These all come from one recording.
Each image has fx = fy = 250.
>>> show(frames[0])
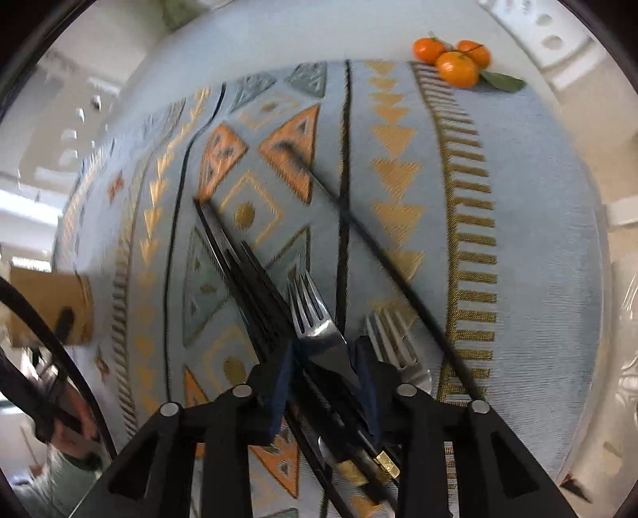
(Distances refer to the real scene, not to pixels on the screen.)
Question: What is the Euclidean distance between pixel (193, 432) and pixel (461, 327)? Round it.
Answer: Around 13 cm

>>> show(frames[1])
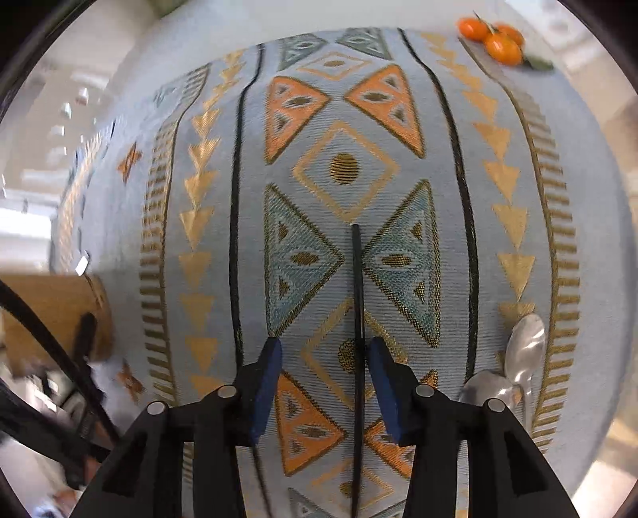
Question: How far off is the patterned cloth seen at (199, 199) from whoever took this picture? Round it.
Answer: Around 14 cm

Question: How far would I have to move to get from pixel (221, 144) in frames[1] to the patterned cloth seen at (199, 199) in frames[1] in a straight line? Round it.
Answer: Around 4 cm

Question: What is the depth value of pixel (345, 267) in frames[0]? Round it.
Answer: Around 13 cm

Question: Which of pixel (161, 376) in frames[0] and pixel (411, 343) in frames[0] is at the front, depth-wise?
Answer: Pixel (411, 343) in frames[0]

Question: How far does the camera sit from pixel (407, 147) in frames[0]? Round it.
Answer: Around 12 cm

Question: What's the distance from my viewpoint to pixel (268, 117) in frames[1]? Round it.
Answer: Around 13 cm

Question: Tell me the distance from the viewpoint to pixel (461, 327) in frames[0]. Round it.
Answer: Around 11 cm

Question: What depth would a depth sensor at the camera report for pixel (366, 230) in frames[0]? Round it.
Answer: Around 13 cm

